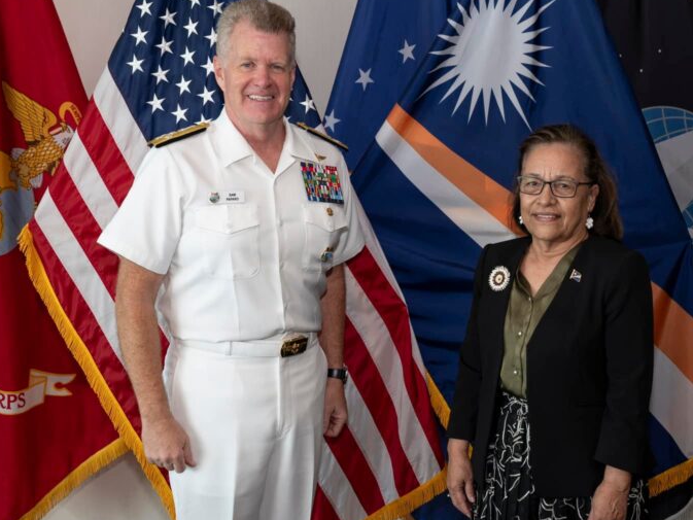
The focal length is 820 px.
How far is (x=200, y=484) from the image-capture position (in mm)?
1753

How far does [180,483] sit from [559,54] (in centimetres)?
153

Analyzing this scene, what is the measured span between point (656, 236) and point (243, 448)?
1300 millimetres

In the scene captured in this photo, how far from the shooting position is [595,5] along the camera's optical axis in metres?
2.28

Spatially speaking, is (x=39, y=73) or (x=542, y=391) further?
(x=39, y=73)

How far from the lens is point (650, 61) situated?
2.44 meters

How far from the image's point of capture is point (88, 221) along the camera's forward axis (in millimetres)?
2270

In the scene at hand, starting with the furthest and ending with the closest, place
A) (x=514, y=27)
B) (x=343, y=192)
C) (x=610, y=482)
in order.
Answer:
(x=514, y=27), (x=343, y=192), (x=610, y=482)

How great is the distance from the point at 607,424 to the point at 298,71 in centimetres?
124

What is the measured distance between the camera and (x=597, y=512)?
1534mm

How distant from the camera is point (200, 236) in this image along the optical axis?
1.70m

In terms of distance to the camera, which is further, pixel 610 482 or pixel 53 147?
pixel 53 147

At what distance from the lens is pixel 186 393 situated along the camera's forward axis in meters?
1.75

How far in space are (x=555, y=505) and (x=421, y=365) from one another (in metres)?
0.80

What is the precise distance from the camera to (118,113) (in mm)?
2347

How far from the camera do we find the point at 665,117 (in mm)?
2458

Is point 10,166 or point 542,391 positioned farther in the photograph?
point 10,166

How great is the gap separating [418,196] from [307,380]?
0.77 meters

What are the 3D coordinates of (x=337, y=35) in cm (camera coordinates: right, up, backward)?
(-3, 79, -288)

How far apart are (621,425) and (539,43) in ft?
4.04

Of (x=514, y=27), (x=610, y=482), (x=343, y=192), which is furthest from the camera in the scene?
(x=514, y=27)

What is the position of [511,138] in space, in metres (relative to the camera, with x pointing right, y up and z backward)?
(0.48, 0.35, -2.33)

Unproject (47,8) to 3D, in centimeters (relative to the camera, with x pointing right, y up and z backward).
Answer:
(-87, 74, -246)
